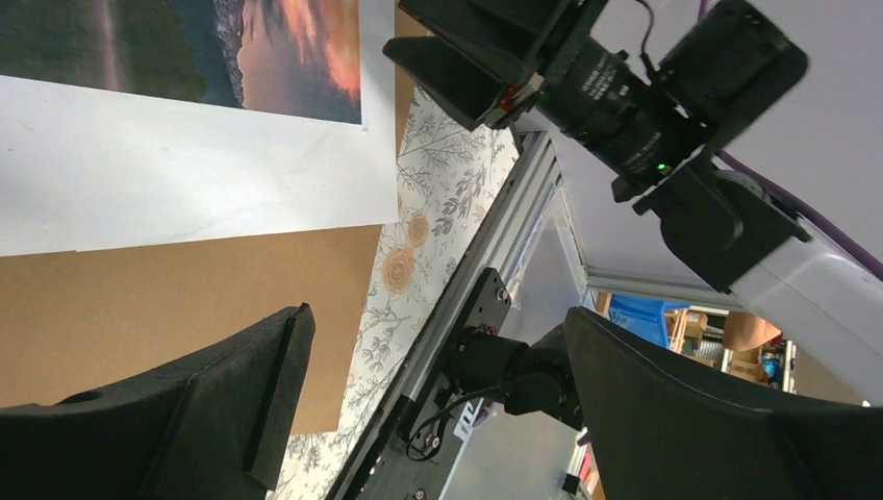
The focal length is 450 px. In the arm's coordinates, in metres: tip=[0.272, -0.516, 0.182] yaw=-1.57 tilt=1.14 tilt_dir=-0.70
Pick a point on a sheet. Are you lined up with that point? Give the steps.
Sheet: pixel (231, 145)
Spot straight below the gripper: (196, 271)
Error right in the image ~ 0.021 m
Error up in the image ~ 0.069 m
Image right, in the arm's axes = (cos(yaw), sin(yaw)) = (cos(-1.57), sin(-1.57)) = (0.001, -1.000)
Image up, in the arm's axes = (-sin(yaw), cos(yaw)) = (1.000, 0.001)
Move = error right * image right + error up * image up = 0.021 * (0.001, -1.000) + 0.069 * (1.000, 0.001) = (0.069, -0.021) m
Goal = tip + move = (0.272, -0.516) + (0.069, -0.021) = (0.341, -0.537) m
Length of the move = sqrt(0.069**2 + (-0.021)**2) = 0.072 m
Lined up (within 0.02 m)? 0.072 >= 0.02, so no
